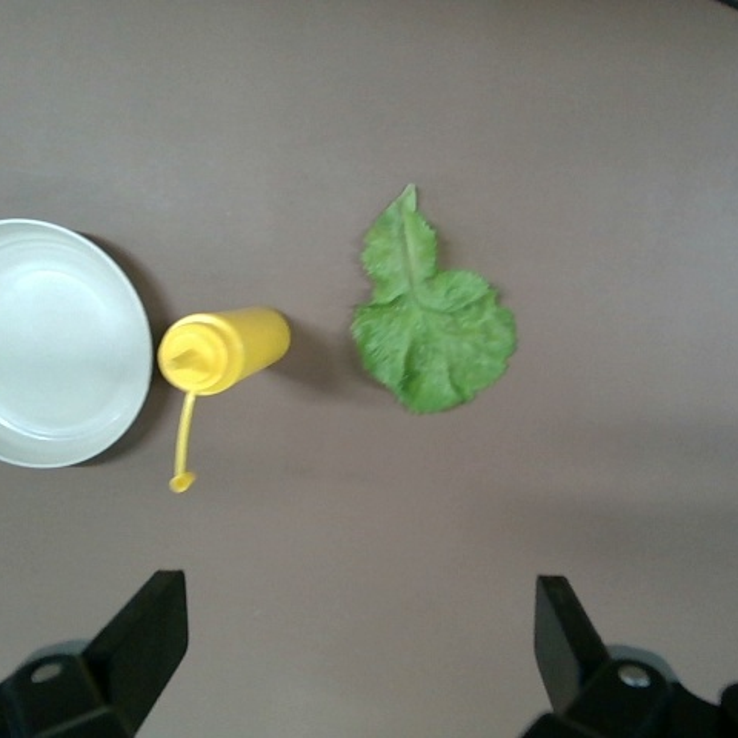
Operator: Tell the distance of the fingers tips to the leaf.
Robot: 31.0 cm.
Operator: Tell the distance of the fingers tips to the plate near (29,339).
Robot: 44.8 cm.
